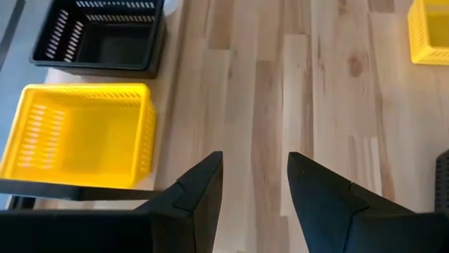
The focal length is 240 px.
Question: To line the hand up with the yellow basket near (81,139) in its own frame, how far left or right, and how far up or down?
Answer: Left 9.4 inches; down 3.4 inches

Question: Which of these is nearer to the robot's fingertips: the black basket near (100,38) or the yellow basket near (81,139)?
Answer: The yellow basket

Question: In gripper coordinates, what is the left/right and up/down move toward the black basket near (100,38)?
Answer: Left 9.7 inches; up 2.0 inches

